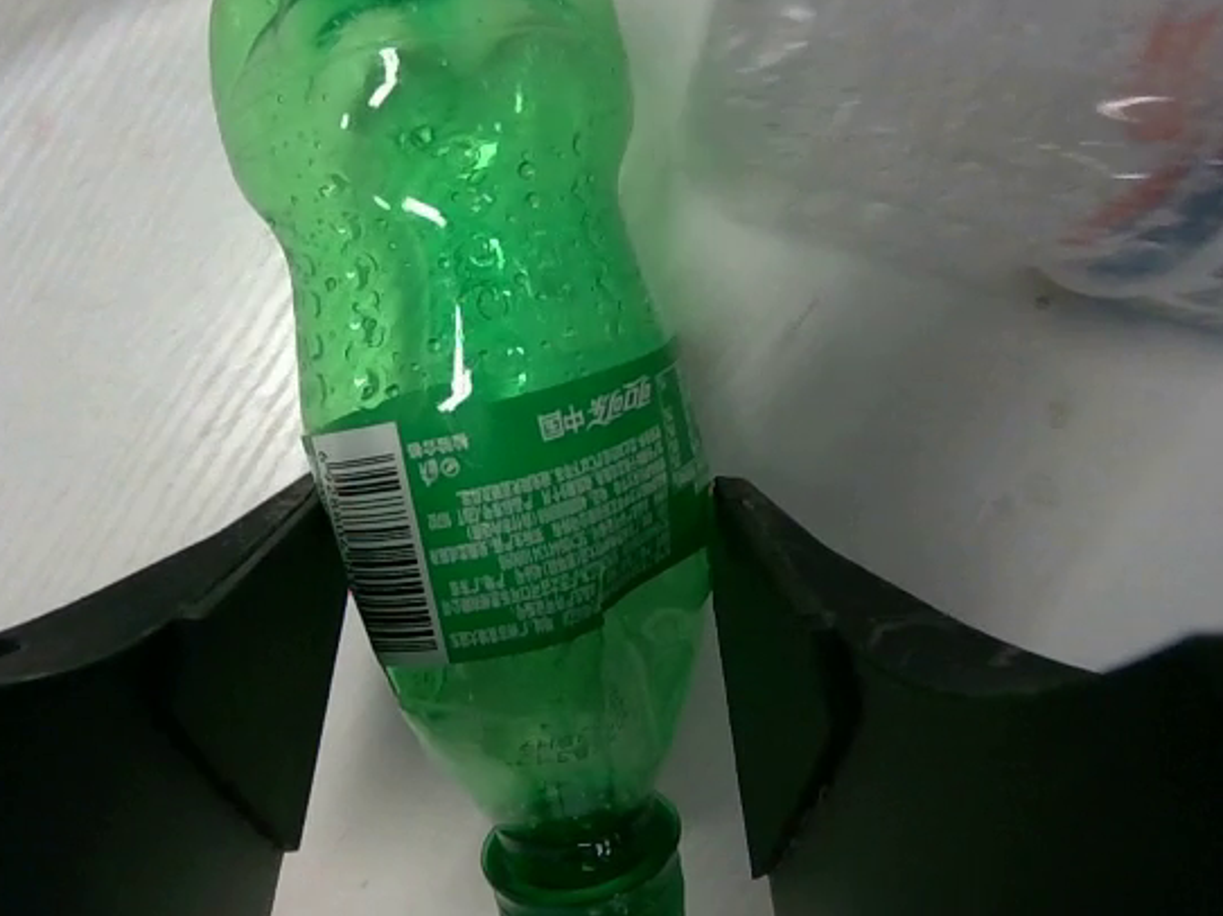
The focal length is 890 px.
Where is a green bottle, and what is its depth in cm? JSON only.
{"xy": [425, 95], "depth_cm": 11.2}
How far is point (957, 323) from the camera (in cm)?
16.3
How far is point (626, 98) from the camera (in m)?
0.126
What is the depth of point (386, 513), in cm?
11.6
